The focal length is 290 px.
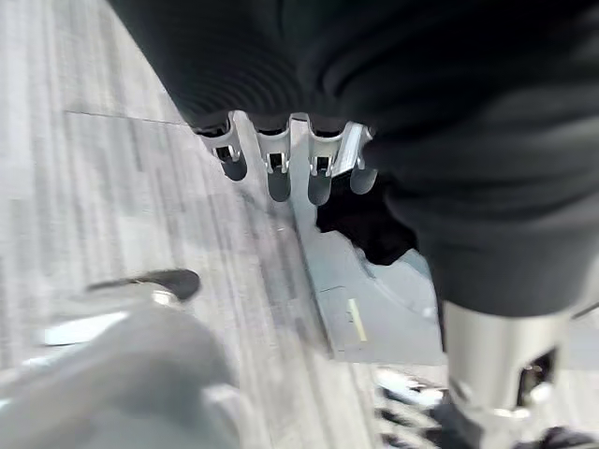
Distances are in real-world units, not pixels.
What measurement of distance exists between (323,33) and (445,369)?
1011 mm

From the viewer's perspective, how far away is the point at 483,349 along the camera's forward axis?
0.093 meters

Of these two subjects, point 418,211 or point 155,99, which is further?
point 155,99

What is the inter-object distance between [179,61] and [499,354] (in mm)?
116

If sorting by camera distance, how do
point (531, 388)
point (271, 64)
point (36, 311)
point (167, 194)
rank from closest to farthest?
point (271, 64), point (531, 388), point (36, 311), point (167, 194)

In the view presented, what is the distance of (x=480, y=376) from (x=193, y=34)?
0.120 m

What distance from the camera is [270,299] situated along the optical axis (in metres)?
0.643

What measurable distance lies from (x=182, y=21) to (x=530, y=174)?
67 millimetres

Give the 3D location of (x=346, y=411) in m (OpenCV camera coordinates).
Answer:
(0.093, 0.380, 0.664)

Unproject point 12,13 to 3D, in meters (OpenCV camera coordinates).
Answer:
(-0.559, -0.440, 0.537)

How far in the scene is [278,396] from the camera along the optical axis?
59.4 centimetres

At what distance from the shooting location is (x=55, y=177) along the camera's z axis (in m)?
0.503

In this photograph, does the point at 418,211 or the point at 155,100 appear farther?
the point at 155,100

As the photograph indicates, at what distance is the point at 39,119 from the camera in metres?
0.515

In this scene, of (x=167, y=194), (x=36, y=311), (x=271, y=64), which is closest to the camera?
(x=271, y=64)

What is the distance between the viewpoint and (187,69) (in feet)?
0.212

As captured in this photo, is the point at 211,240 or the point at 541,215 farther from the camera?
the point at 211,240

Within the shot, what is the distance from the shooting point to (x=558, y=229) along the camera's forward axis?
0.063 meters

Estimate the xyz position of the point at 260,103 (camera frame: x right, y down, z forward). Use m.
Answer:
(-0.011, -0.036, 0.075)

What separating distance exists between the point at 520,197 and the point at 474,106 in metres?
0.024

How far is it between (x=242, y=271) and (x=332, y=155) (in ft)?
1.713

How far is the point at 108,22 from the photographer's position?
631 millimetres

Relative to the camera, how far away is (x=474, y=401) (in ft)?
0.344
